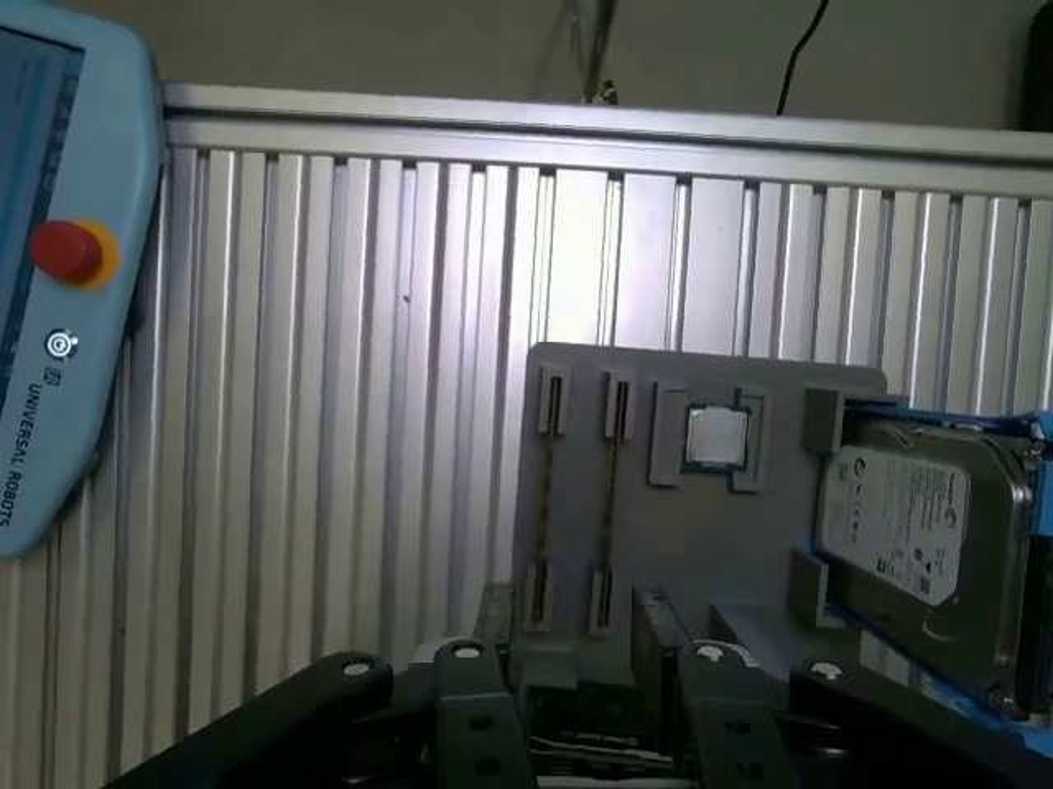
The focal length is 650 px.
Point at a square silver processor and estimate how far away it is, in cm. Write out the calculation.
Location: (718, 428)
Edges: (714, 468), (718, 407)
Size in the image = √((718 - 714)² + (468 - 407)²) = 61 px
Physical size ≈ 3.4 cm
Distance = focal length × physical size / size in the image = 650 × 3.4 / 61 = 36.2 cm
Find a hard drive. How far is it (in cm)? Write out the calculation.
Location: (930, 533)
Edges: (934, 415), (934, 673)
Size in the image = 673 - 415 = 258 px
Physical size ≈ 10.6 cm
Distance = focal length × physical size / size in the image = 650 × 10.6 / 258 = 26.7 cm
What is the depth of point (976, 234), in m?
0.371
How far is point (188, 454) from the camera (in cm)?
38.0
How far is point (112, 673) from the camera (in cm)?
38.4
